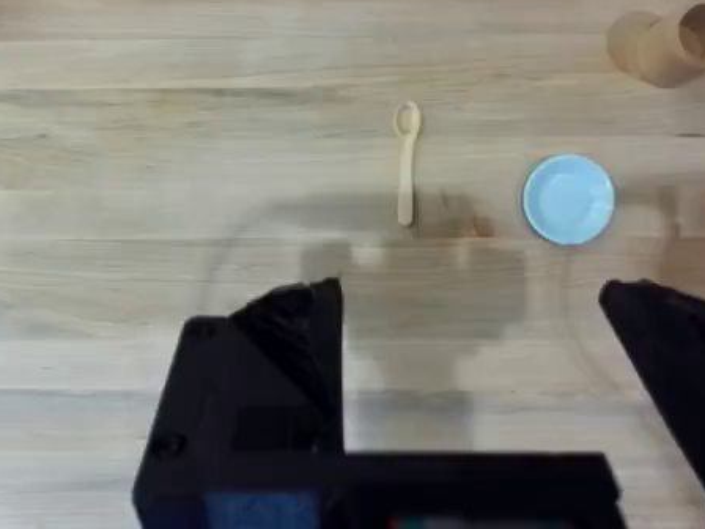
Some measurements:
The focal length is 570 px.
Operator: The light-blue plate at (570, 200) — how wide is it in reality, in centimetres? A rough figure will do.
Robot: 8
